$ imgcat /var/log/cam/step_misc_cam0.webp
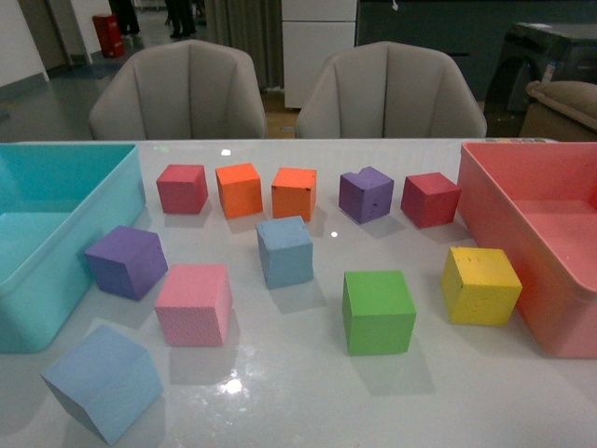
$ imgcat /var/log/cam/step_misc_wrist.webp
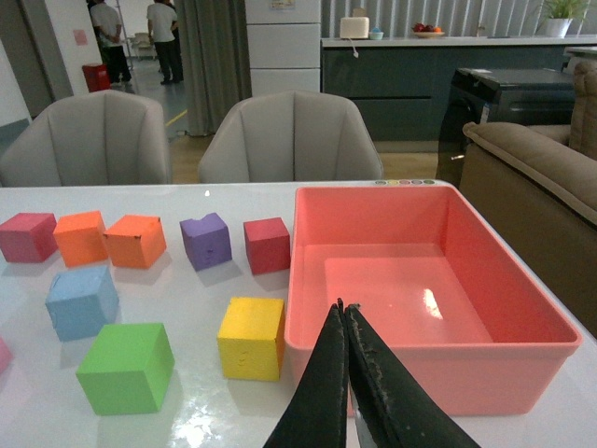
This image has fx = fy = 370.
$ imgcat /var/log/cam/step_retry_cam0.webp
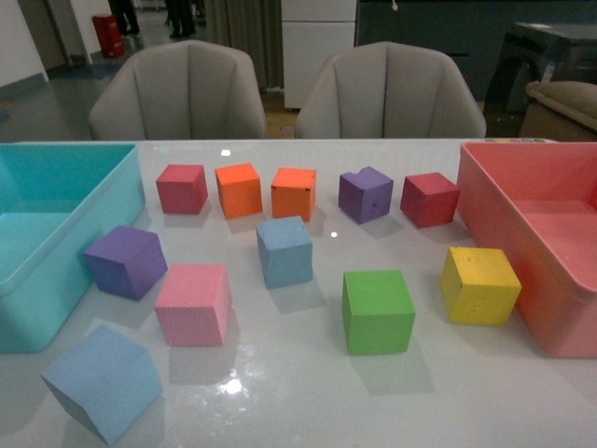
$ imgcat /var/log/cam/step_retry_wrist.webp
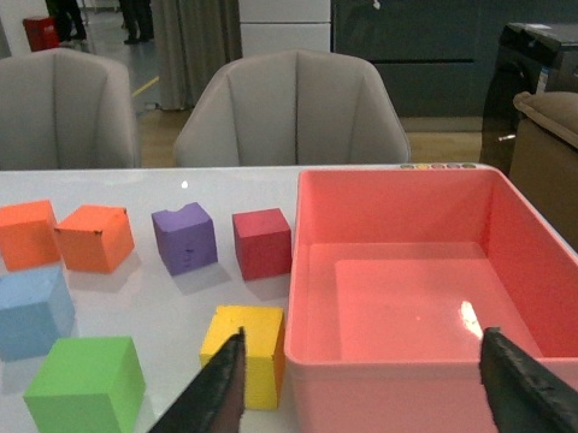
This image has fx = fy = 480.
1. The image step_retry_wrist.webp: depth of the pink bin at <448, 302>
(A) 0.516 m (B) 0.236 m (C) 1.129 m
A
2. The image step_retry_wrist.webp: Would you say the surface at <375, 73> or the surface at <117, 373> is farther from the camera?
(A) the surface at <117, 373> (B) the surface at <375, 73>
B
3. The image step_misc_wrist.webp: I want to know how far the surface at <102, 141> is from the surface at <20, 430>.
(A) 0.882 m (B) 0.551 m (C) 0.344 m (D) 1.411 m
A
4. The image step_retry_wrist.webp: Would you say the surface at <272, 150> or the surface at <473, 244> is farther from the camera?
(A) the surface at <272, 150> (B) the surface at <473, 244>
A
